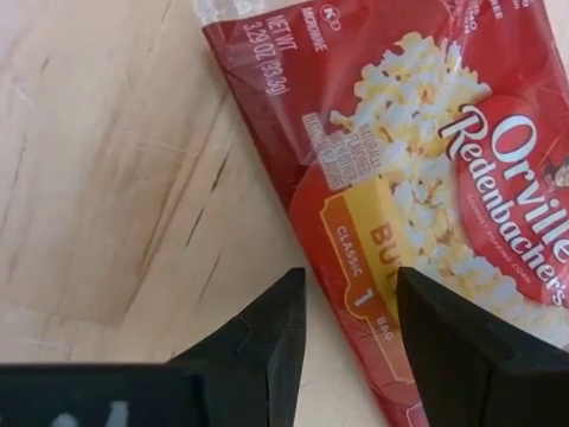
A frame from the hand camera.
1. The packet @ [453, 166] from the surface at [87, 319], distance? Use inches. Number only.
4
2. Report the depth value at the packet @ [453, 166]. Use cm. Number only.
11
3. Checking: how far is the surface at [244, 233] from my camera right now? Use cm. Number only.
11
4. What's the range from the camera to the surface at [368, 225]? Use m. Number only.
0.10
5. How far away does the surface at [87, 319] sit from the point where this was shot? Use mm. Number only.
105
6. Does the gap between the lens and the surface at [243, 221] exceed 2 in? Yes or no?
Yes.
